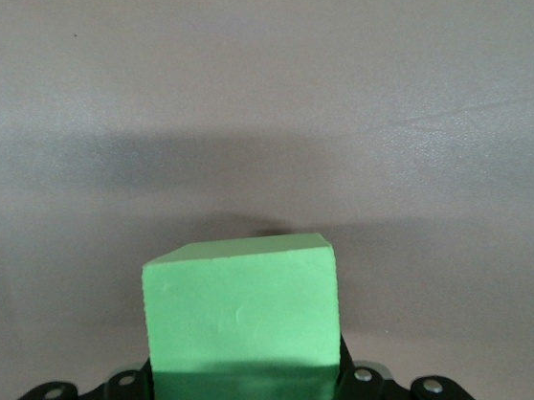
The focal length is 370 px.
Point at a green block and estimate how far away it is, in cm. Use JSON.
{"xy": [242, 311], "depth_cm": 10.9}
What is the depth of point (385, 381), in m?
0.118
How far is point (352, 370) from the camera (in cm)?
11.5
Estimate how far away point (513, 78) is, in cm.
18.9
